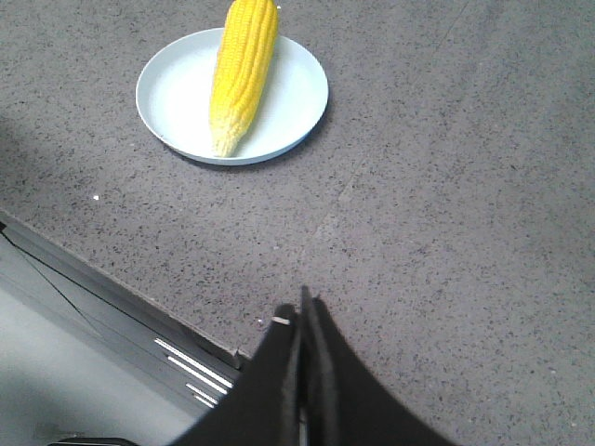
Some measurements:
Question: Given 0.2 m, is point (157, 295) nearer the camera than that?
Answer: No.

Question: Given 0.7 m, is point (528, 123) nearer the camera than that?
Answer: Yes.

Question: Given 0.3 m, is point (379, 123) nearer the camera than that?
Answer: No.

